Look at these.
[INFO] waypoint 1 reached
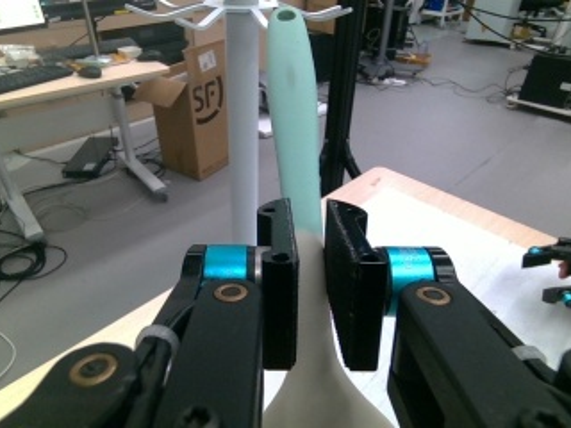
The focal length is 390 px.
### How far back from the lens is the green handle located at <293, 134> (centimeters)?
12 centimeters

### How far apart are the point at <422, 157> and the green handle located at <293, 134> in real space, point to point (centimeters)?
244 centimeters

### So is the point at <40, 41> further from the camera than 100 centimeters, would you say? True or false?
true

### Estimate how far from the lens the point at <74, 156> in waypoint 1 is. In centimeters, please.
229 centimeters

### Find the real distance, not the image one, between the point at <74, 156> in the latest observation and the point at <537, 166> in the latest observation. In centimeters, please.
277 centimeters

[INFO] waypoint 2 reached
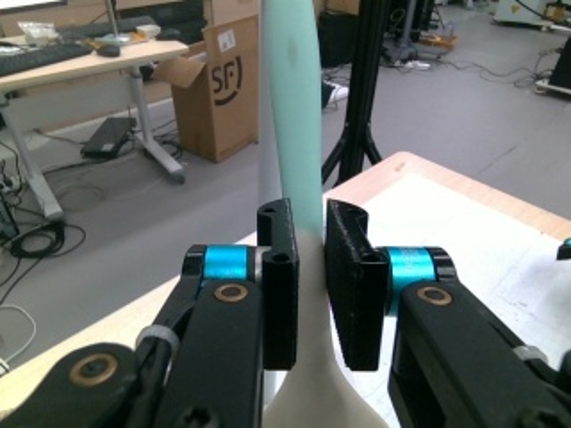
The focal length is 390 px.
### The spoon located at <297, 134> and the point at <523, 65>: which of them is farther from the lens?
the point at <523, 65>

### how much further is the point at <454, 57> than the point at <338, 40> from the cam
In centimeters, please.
50 centimeters

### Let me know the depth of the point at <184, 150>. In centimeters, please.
219 centimeters

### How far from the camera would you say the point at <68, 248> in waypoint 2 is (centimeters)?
153 centimeters

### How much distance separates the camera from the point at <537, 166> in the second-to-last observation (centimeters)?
233 centimeters

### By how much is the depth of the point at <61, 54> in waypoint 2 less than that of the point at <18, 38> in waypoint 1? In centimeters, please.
33 centimeters

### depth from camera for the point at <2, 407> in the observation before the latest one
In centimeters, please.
44 centimeters

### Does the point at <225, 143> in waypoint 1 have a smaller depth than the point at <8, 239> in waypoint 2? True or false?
false

